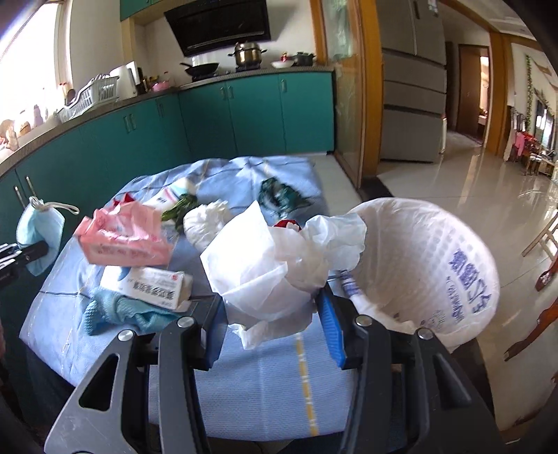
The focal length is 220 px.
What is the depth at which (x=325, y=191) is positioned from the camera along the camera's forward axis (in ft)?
4.30

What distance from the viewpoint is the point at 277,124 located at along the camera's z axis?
161.6 centimetres

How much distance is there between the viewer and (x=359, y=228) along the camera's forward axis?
116 mm

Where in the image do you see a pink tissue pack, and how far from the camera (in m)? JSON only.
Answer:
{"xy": [126, 238], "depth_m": 0.212}

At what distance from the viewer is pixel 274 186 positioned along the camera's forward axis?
1.014 ft

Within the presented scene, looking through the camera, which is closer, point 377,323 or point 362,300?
point 377,323

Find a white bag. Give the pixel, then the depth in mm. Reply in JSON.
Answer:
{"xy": [436, 265], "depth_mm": 334}

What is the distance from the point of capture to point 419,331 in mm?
62

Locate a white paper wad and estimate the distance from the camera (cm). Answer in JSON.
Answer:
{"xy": [206, 220], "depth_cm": 26.2}

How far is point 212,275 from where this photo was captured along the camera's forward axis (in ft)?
0.32

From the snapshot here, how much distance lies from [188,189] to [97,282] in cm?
22.6

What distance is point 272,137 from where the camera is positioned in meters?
1.69

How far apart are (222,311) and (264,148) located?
5.923ft

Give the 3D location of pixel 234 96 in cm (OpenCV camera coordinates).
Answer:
(-33.3, -102.8, 145.9)

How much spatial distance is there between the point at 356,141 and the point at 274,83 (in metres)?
0.80

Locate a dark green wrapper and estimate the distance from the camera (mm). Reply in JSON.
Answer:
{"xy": [283, 197], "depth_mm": 288}

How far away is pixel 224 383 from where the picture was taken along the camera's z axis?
0.14m

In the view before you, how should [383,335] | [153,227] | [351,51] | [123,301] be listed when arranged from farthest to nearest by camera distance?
[351,51]
[153,227]
[123,301]
[383,335]

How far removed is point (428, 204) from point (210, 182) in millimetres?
445

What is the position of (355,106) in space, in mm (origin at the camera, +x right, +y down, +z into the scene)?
(484, -736, 1104)

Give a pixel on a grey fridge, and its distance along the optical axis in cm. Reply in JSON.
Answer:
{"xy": [412, 105], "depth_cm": 128.4}

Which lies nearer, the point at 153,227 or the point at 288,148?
the point at 153,227

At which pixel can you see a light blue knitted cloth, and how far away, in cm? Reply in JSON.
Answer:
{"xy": [119, 311], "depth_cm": 16.7}
